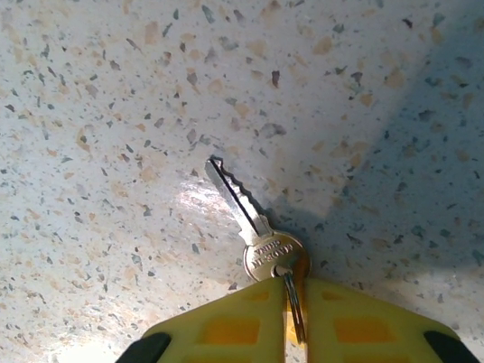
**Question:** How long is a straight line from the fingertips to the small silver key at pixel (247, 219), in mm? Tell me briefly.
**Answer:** Roughly 24 millimeters.

